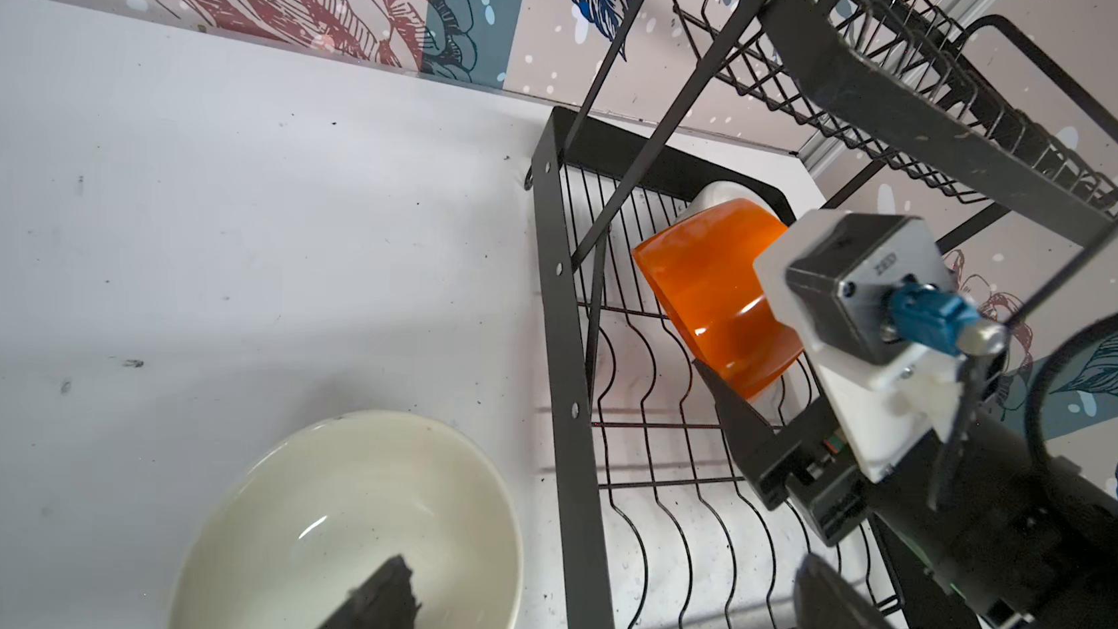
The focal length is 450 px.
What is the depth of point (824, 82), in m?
0.15
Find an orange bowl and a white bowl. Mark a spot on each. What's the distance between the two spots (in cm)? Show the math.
Orange bowl: at (694, 262), depth: about 25.1 cm
White bowl: at (374, 484), depth: about 21.3 cm
Difference in the image plane: about 19.0 cm
Depth difference = 25.1 - 21.3 = 3.8 cm
Straight-line distance = sqrt(difference in the image plane^2 + depth difference^2) = sqrt(19.0^2 + 3.8^2) = 19.4 cm
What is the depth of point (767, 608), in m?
0.31
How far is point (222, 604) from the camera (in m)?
0.16
